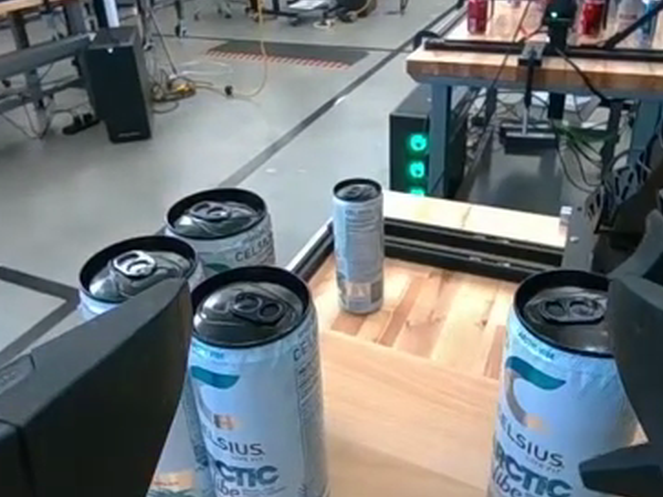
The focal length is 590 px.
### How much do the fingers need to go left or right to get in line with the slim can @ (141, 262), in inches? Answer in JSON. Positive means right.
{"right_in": -4}

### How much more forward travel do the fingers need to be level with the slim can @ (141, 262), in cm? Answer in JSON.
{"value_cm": 16}

